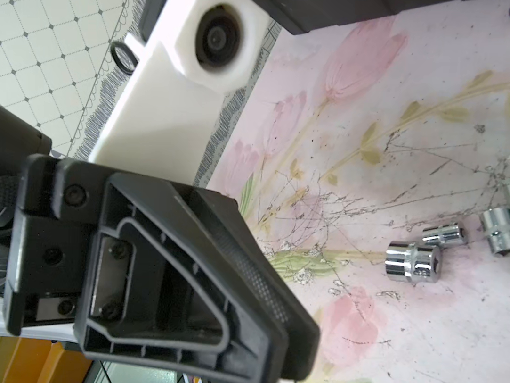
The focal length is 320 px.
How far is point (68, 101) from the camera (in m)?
0.559
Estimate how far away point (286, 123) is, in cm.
49.0
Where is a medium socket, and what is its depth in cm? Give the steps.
Location: (412, 261)
Edge pixels: (411, 282), (415, 243)
Apparent size = √((415 - 411)² + (282 - 243)²) = 39 px
Actual size ≈ 2.9 cm
Depth = focal length · actual size / apparent size = 320 · 2.9 / 39 = 23.8 cm
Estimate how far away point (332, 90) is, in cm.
42.3
